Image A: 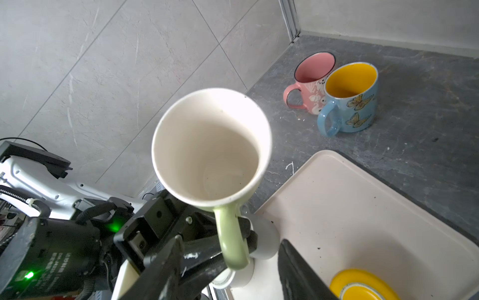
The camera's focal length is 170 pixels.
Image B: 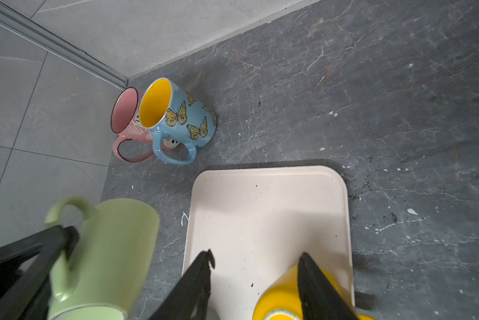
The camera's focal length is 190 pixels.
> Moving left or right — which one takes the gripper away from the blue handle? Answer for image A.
left
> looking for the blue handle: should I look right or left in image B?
left
